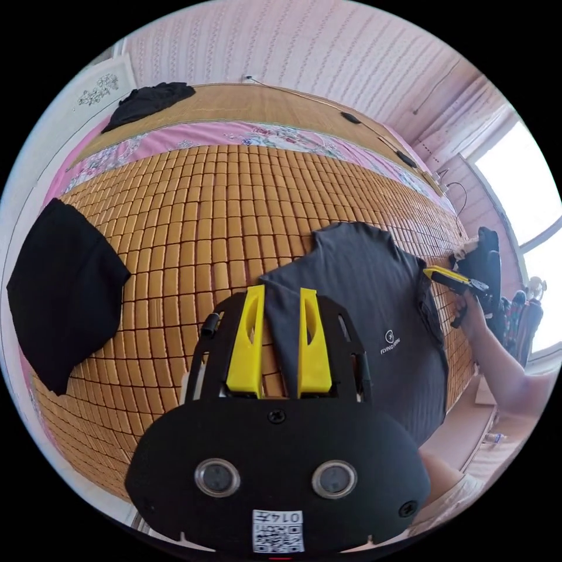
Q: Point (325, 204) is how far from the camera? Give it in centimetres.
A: About 35.9cm from the camera.
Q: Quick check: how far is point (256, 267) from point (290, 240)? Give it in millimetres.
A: approx 86mm
